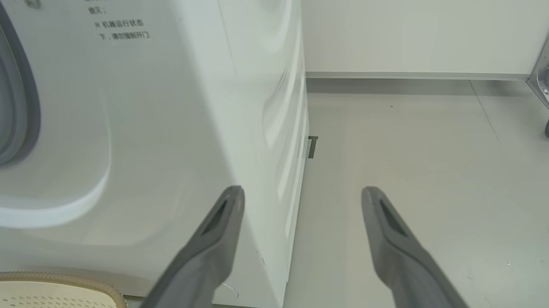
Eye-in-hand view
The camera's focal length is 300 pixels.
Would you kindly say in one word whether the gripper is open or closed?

Open

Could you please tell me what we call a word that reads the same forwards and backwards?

A word that reads the same forwards and backwards is called a palindrome.

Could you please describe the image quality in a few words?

Slightly hazy, with soft detail

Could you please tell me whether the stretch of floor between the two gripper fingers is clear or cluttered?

The floor between the gripper fingers is clear.

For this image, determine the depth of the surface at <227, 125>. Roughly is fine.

Around 23 cm

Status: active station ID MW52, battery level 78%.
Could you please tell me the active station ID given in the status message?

The active station ID is MW52.

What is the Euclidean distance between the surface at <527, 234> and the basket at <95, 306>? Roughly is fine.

Around 71 cm

